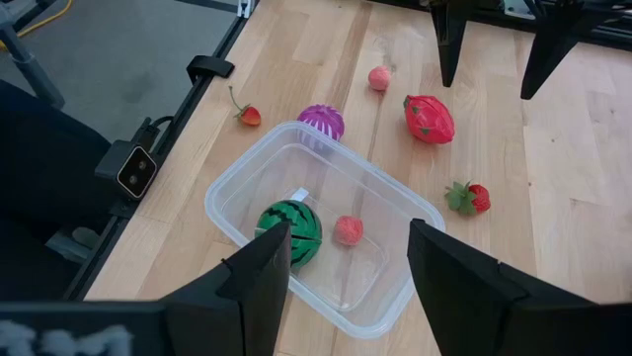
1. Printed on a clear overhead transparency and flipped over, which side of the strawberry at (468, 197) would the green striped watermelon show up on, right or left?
right
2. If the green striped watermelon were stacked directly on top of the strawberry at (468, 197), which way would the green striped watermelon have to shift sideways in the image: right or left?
right
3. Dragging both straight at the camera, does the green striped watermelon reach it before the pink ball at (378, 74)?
yes
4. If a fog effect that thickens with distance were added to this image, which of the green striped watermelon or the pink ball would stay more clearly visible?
the green striped watermelon
